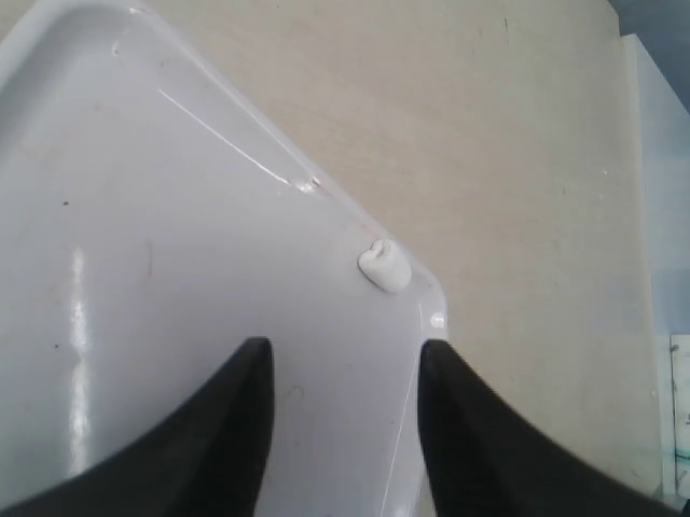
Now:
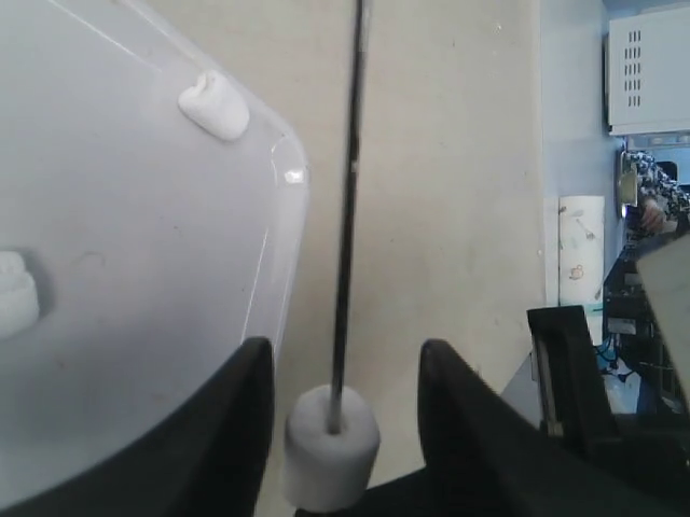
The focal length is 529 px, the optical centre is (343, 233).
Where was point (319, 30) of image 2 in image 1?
[457, 193]
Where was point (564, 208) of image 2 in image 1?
[676, 346]
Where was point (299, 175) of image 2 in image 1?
[441, 319]
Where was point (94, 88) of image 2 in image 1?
[308, 257]
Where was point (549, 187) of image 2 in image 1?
[659, 324]
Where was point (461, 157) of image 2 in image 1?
[574, 296]
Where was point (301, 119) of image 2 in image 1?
[441, 268]
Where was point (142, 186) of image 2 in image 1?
[331, 332]
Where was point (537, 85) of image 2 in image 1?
[643, 223]
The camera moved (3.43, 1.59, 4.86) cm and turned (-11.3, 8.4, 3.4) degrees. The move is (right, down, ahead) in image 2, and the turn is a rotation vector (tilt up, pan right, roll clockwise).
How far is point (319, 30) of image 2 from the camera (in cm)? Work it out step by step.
Same point in image 1: (457, 193)
Lens distortion: small
Without the rotation = (457, 193) rotated by (11.3, -8.4, -3.4) degrees = (374, 82)
Disparity in x = 374 - 319 = 55 px
Pixels from centre = 374 - 343 = 31 px
Depth = (focal length * move right - pixels from centre * move ahead) / disparity = (529 * 3.43 - 31 * 4.86) / 55 = (1814.47 - 150.66) / 55 = 1663.81 / 55 = 30.3 cm
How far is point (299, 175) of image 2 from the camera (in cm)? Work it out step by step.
Same point in image 1: (441, 319)
Lens distortion: small
Without the rotation = (441, 319) rotated by (11.3, -8.4, -3.4) degrees = (363, 210)
Disparity in x = 363 - 299 = 64 px
Pixels from centre = 363 - 343 = 20 px
Depth = (focal length * move right - pixels from centre * move ahead) / disparity = (529 * 3.43 - 20 * 4.86) / 64 = (1814.47 - 97.2) / 64 = 1717.27 / 64 = 26.8 cm
